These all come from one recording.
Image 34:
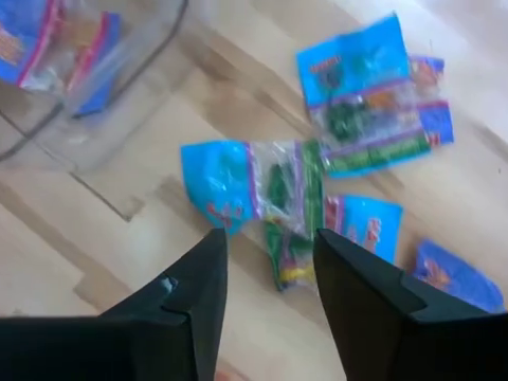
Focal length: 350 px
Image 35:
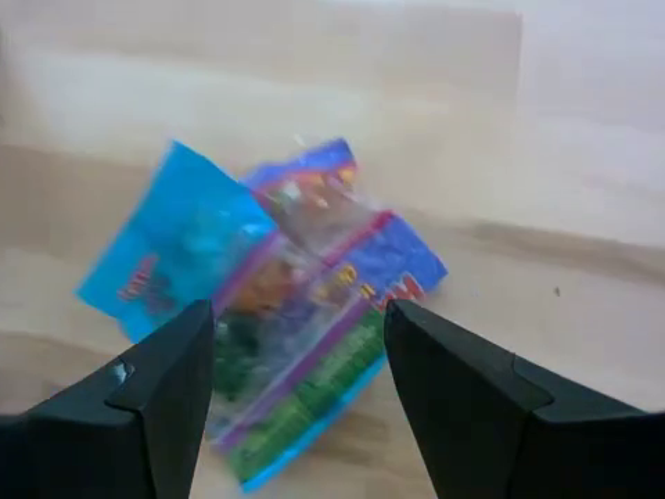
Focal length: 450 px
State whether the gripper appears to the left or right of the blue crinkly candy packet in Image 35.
Right.
